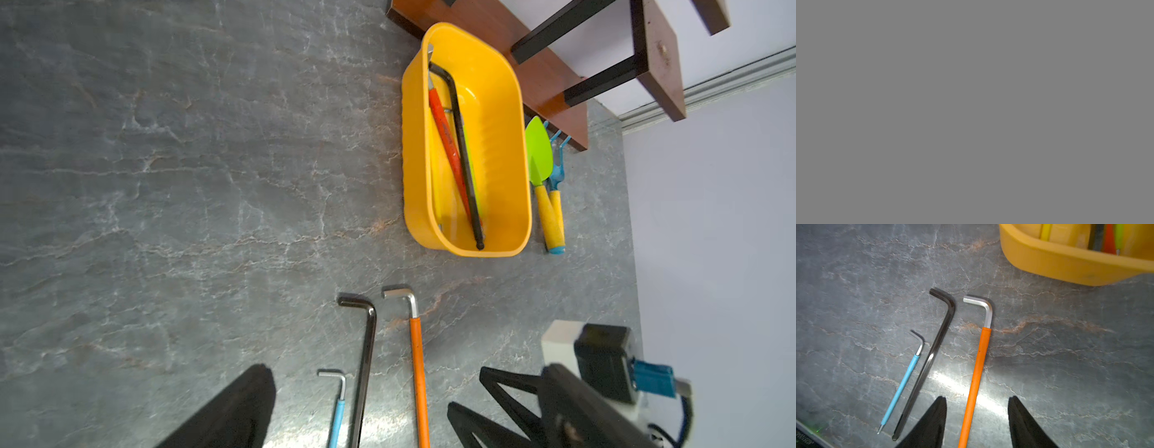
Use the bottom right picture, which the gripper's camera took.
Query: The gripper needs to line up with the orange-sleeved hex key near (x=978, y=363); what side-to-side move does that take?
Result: Estimate: 0.3 centimetres to the right.
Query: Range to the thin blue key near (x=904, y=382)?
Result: About 17.5 centimetres.
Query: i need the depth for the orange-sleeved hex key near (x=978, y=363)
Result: Maybe 15.5 centimetres.
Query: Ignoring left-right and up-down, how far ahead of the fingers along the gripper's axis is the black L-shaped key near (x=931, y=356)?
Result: Close to 7.5 centimetres.
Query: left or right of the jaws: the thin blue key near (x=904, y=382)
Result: I'm going with left.
